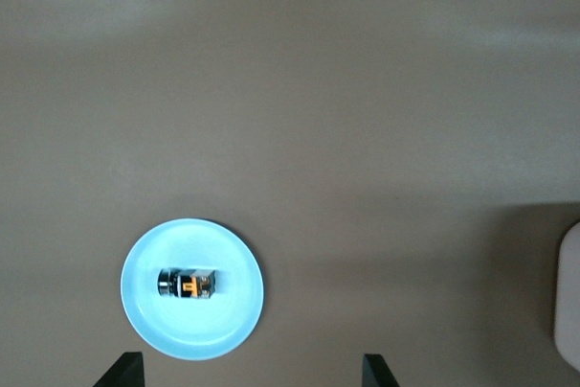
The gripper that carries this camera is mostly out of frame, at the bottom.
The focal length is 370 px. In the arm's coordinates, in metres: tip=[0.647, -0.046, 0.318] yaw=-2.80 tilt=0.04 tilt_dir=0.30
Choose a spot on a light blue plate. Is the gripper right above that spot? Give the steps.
Light blue plate: pixel (193, 330)
Spot straight below the gripper: (279, 260)
Gap right in the picture ≈ -0.115 m
Gap up in the picture ≈ -0.093 m
Picture right, in the arm's axes = (cos(yaw), sin(yaw)) = (cos(-2.80), sin(-2.80)) = (-0.942, -0.335)
Picture up, in the arm's axes = (-sin(yaw), cos(yaw)) = (0.335, -0.942)
Move = gap right * picture right + gap up * picture up = -0.115 * (-0.942, -0.335) + (-0.093) * (0.335, -0.942) = (0.077, 0.126) m
New position = tip + move = (0.647, -0.046) + (0.077, 0.126) = (0.724, 0.080) m
Distance to move = sqrt(0.077^2 + 0.126^2) = 0.148 m
Lined up (within 0.02 m)? 0.148 >= 0.02, so no
